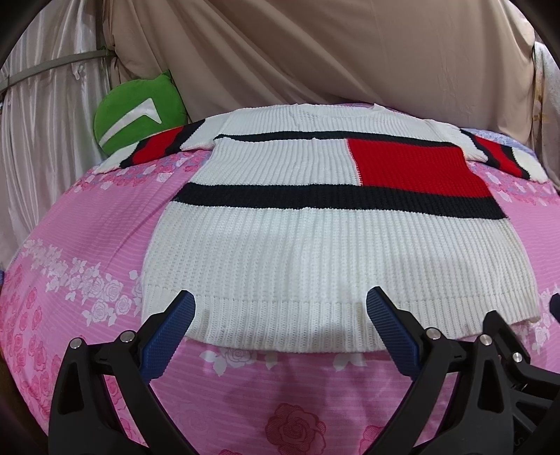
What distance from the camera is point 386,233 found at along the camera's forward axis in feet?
0.584

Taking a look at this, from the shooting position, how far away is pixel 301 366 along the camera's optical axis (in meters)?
0.116

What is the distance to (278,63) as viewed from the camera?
46.2cm

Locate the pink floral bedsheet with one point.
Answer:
(88, 245)

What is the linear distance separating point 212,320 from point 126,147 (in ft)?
1.953

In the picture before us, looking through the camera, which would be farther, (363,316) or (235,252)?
(235,252)

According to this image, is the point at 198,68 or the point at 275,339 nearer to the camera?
the point at 275,339

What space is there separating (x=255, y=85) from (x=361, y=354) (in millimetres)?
647

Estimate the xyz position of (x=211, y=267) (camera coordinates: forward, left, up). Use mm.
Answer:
(173, 57, -34)

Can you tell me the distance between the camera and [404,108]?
45.1 centimetres

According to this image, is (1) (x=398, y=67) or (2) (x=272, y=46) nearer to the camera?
(1) (x=398, y=67)

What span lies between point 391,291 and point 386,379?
66mm

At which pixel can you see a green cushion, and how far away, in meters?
(137, 112), 0.508 meters

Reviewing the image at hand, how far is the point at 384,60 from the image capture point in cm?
35.5

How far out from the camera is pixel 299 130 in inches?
14.37

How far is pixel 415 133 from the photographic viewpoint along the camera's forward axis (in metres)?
0.332

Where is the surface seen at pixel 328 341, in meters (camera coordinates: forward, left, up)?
(0.126, -0.033, -0.076)

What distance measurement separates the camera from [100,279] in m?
0.172

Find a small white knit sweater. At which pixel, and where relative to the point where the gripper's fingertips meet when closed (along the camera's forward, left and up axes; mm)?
[315, 252], offset (43, -30, 14)

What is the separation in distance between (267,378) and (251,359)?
1.7 centimetres
